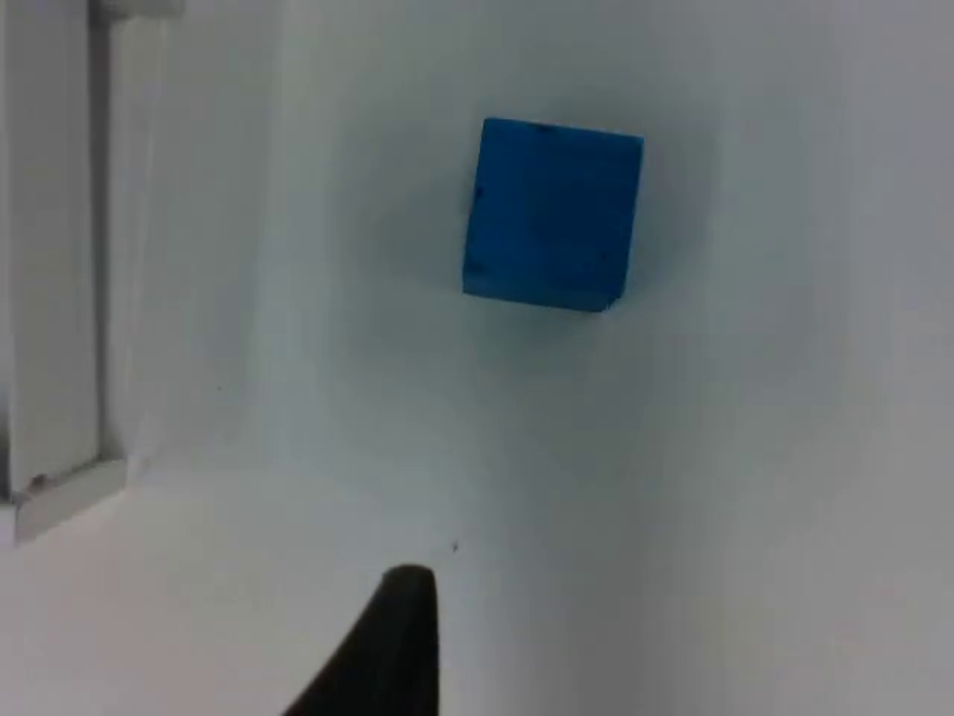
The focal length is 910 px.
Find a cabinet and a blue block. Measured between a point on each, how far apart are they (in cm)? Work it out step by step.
Cabinet: pixel (52, 299), depth: about 28.3 cm
Blue block: pixel (552, 214), depth: about 27.4 cm
Gap across the image: about 15.5 cm
Depth gap = 28.3 - 27.4 = 0.9 cm
Distance = sqrt(gap across the image^2 + depth gap^2) = sqrt(15.5^2 + 0.9^2) = 15.5 cm
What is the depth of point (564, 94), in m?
0.33
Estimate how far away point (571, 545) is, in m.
0.32
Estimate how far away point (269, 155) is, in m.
0.33
